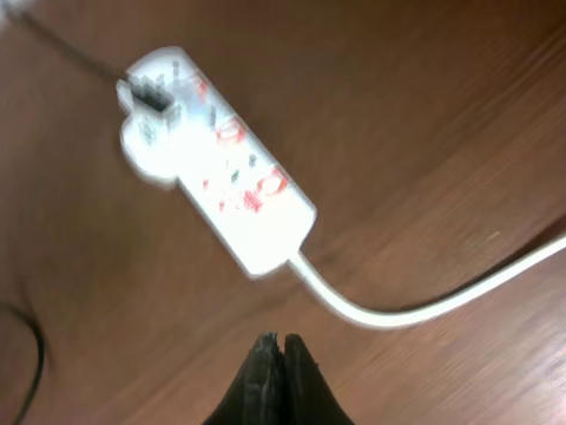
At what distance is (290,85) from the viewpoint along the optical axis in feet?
1.06

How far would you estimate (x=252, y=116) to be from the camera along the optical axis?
32.5cm

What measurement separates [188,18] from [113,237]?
0.696 feet

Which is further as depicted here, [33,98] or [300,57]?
[33,98]

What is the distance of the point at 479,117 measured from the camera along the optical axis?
0.29 m

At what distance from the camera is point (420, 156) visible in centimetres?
29.4

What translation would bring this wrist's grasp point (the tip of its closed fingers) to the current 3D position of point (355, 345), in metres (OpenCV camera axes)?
(0.053, 0.062, 0.185)

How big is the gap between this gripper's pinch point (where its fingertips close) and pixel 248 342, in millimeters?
210

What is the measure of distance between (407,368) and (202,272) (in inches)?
6.69

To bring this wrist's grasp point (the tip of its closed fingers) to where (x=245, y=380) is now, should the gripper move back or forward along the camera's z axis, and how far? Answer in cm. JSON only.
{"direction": "back", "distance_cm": 2.7}

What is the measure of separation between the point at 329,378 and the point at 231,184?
0.16m

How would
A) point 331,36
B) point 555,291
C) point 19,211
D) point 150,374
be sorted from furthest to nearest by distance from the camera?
1. point 19,211
2. point 331,36
3. point 150,374
4. point 555,291

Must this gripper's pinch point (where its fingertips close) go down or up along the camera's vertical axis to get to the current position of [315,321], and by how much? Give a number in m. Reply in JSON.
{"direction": "down", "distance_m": 0.047}

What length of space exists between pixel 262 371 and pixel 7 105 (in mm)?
425

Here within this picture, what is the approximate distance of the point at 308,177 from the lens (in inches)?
12.07

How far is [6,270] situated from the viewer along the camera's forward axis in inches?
13.39

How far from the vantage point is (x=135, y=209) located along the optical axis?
1.079 ft

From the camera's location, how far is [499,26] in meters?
0.30

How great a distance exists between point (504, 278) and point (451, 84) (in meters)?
0.15

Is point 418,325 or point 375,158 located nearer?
point 418,325

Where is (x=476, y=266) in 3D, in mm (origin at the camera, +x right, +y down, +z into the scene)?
(139, 39, 273)

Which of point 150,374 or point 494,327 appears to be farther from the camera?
point 150,374

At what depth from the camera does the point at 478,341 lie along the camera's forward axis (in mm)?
267

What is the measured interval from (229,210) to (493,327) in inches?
8.11

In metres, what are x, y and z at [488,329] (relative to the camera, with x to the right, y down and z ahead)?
(0.144, 0.082, 0.267)

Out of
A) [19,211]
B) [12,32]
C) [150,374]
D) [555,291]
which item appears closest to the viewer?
[555,291]

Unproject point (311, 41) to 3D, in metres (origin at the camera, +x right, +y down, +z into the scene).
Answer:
(0.025, -0.147, 0.328)
